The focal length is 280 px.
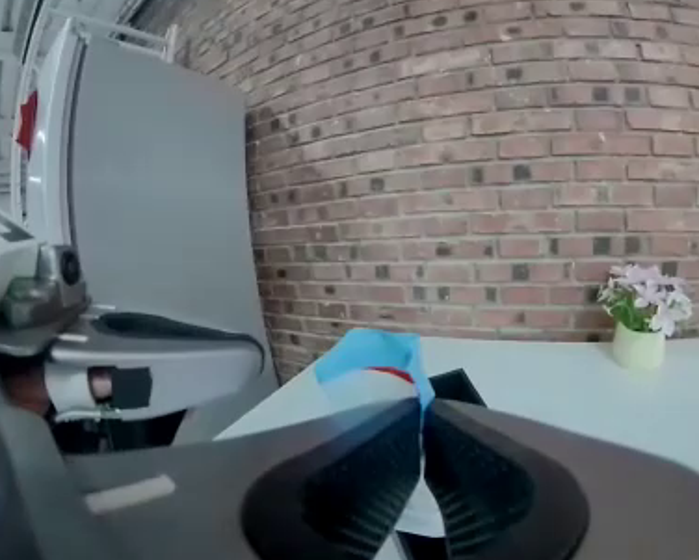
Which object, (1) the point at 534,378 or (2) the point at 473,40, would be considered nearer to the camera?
(1) the point at 534,378

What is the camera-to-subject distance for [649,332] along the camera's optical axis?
0.324 metres

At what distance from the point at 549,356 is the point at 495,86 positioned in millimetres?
623

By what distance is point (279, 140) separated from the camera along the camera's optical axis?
0.830 meters

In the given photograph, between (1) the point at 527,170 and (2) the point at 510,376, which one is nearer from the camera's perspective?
(2) the point at 510,376

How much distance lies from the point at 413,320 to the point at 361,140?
0.498 meters

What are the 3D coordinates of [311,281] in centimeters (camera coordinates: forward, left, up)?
(88.0, 11.7, -0.6)

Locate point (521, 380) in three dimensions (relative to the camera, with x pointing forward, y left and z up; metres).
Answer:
(0.441, -0.309, -0.194)

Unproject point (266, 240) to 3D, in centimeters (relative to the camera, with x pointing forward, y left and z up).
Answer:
(94.0, 27.5, 12.6)

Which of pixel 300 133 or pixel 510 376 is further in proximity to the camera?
pixel 300 133

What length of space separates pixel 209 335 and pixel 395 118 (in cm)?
67.2

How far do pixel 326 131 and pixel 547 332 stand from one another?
79.0 centimetres

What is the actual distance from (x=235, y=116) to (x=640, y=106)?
107.6cm

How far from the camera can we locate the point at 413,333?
2.432 feet

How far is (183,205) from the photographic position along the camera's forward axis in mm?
689

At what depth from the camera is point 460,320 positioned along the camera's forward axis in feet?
2.187

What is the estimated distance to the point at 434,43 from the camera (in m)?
0.537

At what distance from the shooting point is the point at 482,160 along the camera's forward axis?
55.1 centimetres

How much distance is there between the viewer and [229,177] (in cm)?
80.3

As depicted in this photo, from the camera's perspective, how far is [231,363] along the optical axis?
14.0 centimetres

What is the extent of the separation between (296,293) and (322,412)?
1.643 ft
